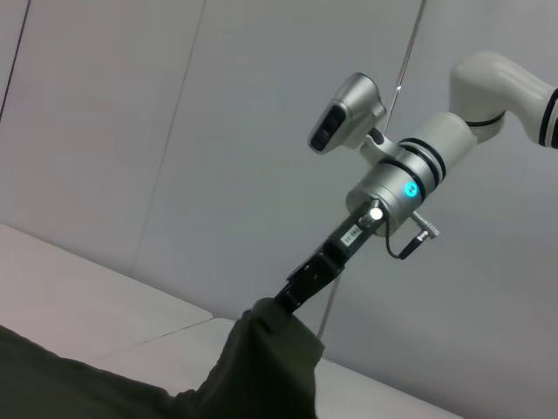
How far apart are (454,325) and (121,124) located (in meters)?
0.658

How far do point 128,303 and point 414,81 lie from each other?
552 millimetres

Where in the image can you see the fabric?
[262, 361]

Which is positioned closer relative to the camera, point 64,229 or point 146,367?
point 146,367

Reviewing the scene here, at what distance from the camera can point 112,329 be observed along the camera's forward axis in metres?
0.701

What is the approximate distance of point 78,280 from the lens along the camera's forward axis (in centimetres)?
86.1

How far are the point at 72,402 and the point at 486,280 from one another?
57.2cm

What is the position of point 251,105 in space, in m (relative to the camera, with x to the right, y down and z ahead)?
(-0.036, -0.180, 0.892)

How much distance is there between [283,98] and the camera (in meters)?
0.875

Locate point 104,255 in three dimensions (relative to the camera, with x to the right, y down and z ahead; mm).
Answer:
(-310, 79, 980)

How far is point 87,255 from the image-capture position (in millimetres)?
991

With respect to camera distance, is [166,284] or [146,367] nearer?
[146,367]

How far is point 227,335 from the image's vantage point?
806 millimetres

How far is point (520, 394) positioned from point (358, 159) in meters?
0.410

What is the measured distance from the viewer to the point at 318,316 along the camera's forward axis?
849mm

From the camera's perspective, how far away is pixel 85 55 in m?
0.994

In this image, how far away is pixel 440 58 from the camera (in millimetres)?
799
